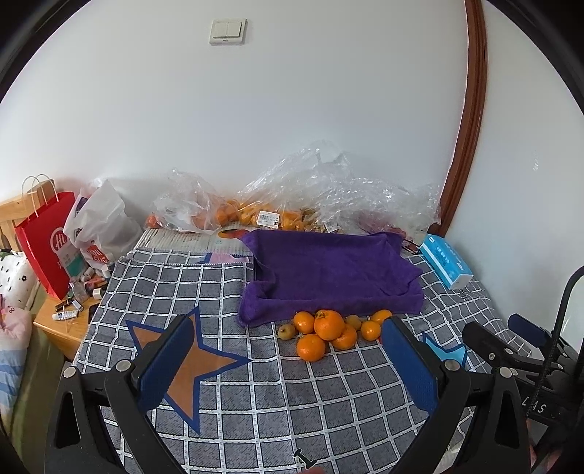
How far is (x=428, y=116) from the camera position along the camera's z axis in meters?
0.508

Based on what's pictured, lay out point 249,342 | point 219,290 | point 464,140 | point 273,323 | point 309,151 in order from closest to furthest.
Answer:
point 249,342, point 273,323, point 219,290, point 309,151, point 464,140

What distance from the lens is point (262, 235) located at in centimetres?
47.6

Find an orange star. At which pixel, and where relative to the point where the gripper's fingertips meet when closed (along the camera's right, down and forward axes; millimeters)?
(190,364), offset (-130, 113, 121)

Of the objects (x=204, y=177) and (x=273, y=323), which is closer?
(x=273, y=323)

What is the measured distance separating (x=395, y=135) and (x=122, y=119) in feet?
2.617

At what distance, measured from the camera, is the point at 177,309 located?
0.325 meters

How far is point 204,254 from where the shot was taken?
0.442m

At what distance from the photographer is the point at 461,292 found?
1.474 feet

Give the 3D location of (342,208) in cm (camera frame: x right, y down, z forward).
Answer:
(13.4, -11.0, 53.3)

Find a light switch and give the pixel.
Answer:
(226, 32)

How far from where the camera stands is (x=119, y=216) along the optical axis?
0.458 metres

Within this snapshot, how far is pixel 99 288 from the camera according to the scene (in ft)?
1.604

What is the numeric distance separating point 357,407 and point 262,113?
0.630m

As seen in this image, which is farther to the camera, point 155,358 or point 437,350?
point 437,350

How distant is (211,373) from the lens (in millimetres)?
248

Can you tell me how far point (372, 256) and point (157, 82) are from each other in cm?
72.1

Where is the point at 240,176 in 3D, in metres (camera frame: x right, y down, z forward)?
(-0.129, -0.210, 0.577)

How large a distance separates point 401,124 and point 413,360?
2.255ft
